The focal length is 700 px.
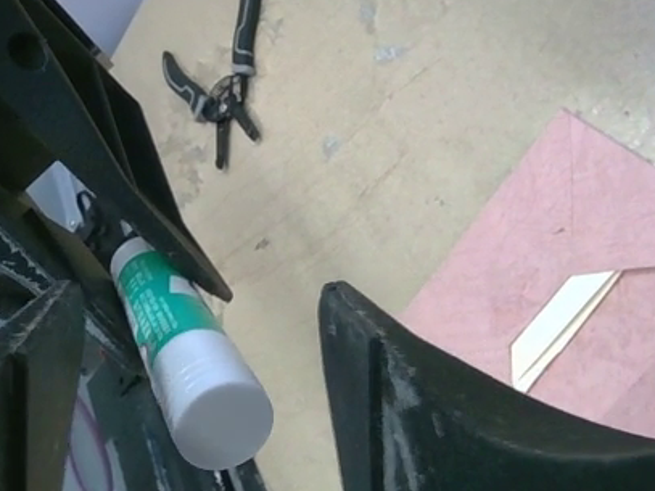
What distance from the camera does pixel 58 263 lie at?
0.168 meters

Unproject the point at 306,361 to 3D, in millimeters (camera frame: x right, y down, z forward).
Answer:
(-15, 75, 463)

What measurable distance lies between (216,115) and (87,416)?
30.6cm

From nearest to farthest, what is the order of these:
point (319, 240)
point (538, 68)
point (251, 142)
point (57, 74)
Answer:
point (57, 74), point (538, 68), point (319, 240), point (251, 142)

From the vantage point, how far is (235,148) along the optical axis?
549 millimetres

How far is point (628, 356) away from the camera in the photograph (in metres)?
0.329

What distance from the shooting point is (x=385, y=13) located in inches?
18.07

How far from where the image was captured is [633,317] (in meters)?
0.330

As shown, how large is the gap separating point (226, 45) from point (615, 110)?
1.097 feet

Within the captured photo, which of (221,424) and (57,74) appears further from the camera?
(57,74)

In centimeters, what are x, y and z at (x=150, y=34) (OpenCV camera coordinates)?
(-17.7, -21.1, 67.5)

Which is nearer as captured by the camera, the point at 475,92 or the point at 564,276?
the point at 564,276

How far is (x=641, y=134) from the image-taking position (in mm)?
341

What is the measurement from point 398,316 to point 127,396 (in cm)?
28.9

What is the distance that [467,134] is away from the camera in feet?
1.323

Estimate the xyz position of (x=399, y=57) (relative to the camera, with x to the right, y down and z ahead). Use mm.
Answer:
(44, -118, 447)

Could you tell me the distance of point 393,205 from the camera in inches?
17.00

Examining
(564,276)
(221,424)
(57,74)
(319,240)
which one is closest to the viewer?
(221,424)

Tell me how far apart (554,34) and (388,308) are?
172 mm

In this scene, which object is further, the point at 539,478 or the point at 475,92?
the point at 475,92

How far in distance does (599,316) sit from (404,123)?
0.162 m

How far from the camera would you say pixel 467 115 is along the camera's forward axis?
40.5 centimetres
